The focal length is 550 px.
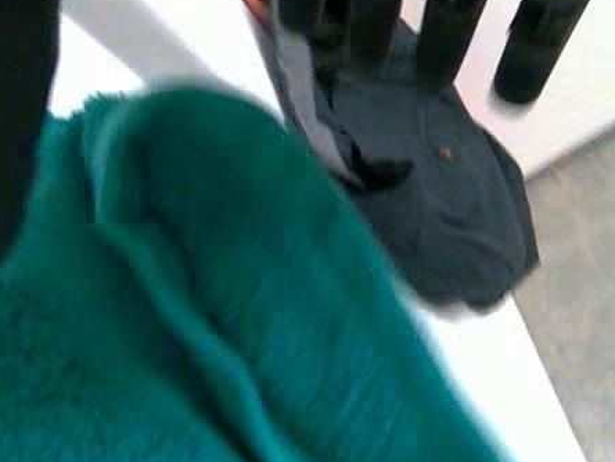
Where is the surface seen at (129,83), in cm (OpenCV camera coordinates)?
(-9.8, -8.0, 29.5)

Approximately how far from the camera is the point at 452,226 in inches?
18.19

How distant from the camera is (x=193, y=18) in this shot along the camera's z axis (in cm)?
39.5

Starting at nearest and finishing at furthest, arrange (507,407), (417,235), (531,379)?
(417,235) < (507,407) < (531,379)

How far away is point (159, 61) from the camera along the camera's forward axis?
1.091 ft

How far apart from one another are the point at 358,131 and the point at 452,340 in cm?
19.5

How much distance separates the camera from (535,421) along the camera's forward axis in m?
0.543

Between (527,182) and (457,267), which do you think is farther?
(527,182)

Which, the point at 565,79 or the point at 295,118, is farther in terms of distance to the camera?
the point at 565,79

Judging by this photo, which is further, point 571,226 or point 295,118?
point 571,226

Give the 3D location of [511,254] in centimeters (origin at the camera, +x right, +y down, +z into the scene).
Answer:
(17.4, 2.0, 47.5)

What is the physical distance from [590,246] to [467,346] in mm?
398

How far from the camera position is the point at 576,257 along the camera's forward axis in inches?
30.86

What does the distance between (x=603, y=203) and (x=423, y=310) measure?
0.501 metres

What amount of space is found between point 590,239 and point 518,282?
37.7cm

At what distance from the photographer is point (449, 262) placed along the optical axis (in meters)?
0.409

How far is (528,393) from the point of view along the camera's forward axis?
58.4cm

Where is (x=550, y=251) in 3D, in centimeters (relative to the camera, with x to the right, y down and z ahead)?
(35.6, 3.1, 81.7)

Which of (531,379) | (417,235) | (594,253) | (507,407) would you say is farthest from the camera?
(594,253)

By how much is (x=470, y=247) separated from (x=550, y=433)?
0.272 metres

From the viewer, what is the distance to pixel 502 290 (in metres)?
0.455

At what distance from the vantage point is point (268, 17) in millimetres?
492

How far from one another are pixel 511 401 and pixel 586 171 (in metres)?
0.483
